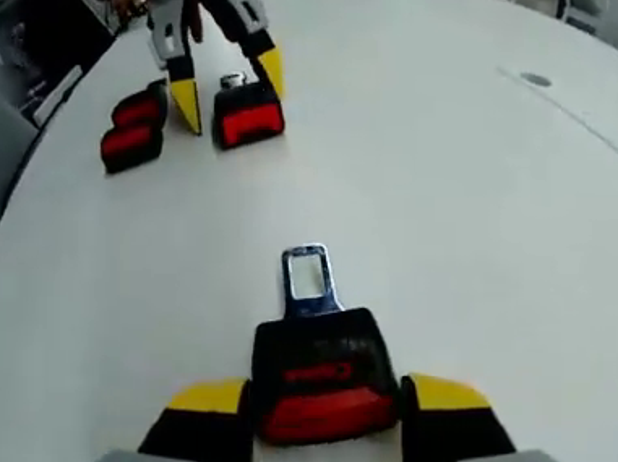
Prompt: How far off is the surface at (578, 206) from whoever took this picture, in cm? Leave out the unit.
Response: 17.4

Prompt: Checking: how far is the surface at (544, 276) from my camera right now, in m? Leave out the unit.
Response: 0.145

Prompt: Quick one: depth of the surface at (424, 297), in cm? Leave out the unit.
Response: 14.8

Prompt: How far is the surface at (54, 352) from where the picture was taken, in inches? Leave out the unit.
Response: 5.5

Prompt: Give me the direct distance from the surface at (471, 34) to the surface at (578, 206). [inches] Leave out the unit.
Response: 16.2

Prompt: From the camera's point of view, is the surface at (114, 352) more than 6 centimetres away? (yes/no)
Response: yes

